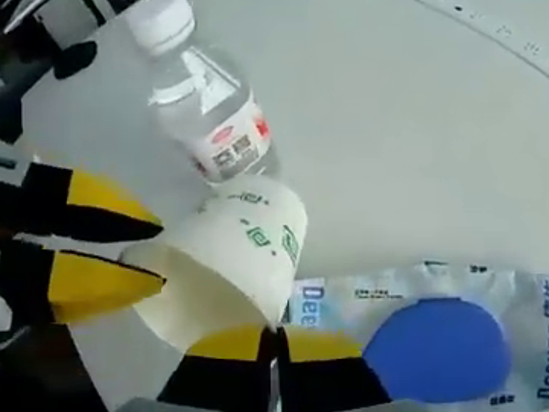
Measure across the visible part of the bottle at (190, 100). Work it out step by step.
Physical size: about 5.2 cm
Edges: (159, 123), (235, 69)
Apparent size = sqrt((235 - 159)^2 + (123 - 69)^2) = 93 px
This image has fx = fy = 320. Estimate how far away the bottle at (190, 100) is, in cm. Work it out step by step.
Distance = focal length * physical size / apparent size = 320 * 5.2 / 93 = 17.9 cm
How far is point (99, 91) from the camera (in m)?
0.430
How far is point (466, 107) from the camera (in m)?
0.281
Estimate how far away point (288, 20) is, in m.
0.405
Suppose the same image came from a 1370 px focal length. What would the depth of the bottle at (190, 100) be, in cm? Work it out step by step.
Distance = focal length * physical size / apparent size = 1370 * 5.2 / 93 = 76.6 cm
